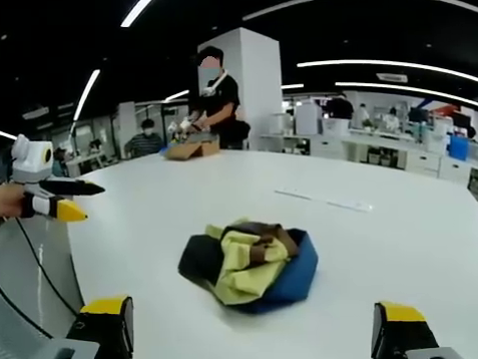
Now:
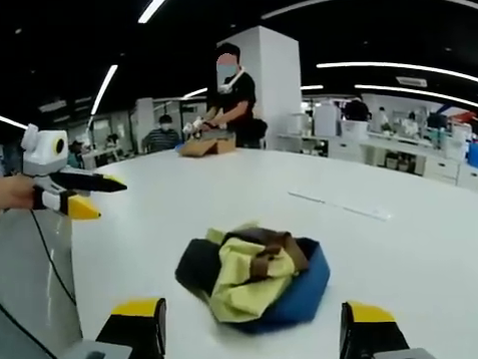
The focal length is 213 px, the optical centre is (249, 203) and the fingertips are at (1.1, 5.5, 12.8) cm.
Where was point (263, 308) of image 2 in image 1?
[262, 289]
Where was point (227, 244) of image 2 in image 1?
[228, 236]
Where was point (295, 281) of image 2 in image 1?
[288, 265]
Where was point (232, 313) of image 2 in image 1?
[236, 295]
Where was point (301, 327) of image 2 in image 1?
[296, 305]
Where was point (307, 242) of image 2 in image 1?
[295, 232]
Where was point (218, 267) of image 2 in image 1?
[222, 256]
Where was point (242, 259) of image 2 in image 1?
[242, 248]
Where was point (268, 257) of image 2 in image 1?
[263, 245]
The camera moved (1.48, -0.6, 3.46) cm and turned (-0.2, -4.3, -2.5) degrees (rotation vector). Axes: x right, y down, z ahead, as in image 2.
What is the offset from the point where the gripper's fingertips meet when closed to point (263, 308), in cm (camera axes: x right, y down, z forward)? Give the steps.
Match in image 1: (262, 289)
Lens distortion: too large to triangulate
Depth by eye ≈ 19.3 cm
Right of the camera ≈ 1.3 cm
Down from the camera ≈ 10.4 cm
Offset = (right, down, depth) - fingertips = (1.3, 10.4, 19.3) - (1.1, 5.5, 12.8) = (0.2, 4.9, 6.5) cm
Between the fingers? no
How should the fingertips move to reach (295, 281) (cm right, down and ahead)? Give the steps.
Match in image 1: (288, 265)
Lens distortion: too large to triangulate
Depth by eye ≈ 22.5 cm
Right of the camera ≈ 5.1 cm
Down from the camera ≈ 8.8 cm
Offset = (right, down, depth) - fingertips = (5.1, 8.8, 22.5) - (1.1, 5.5, 12.8) = (4.0, 3.3, 9.7) cm
Between the fingers? no
